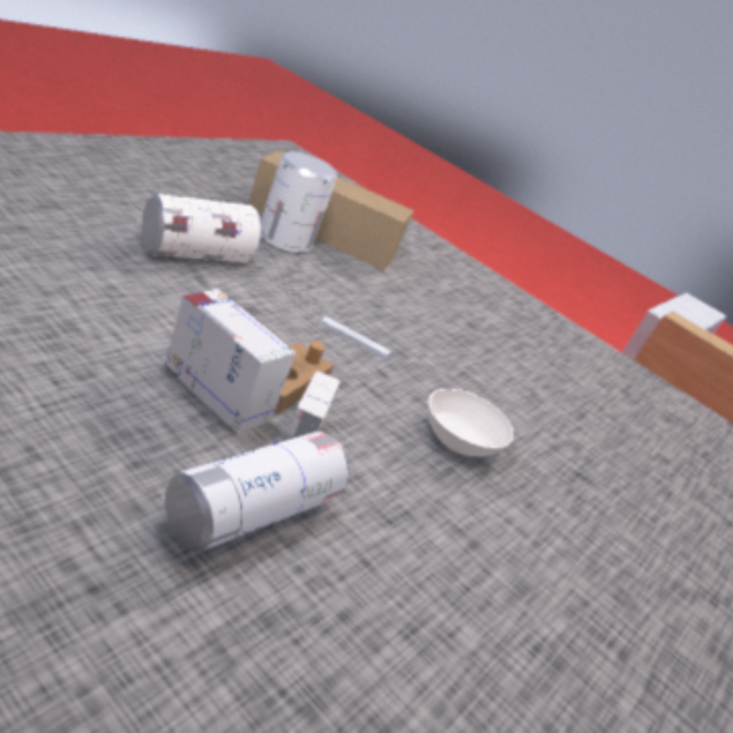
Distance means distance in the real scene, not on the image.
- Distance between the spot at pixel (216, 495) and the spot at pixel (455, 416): 13.1 in
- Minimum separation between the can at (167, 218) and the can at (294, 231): 2.0 in
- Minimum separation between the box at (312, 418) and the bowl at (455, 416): 3.8 in
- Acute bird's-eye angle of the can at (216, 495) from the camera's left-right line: 44 deg
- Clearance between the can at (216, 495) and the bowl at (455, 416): 5.8 in
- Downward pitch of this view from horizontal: 29 deg
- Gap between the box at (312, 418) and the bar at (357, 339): 6.0 in
